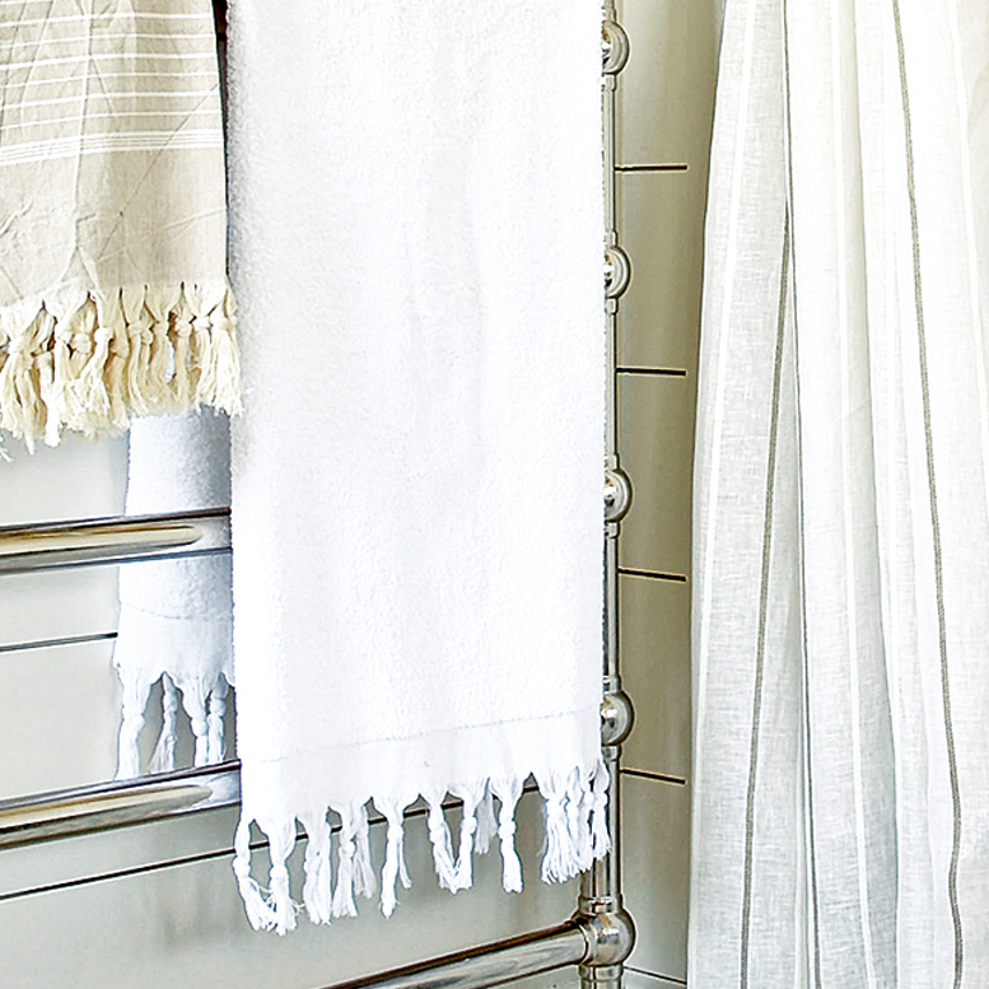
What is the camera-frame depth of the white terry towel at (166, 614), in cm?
187.1
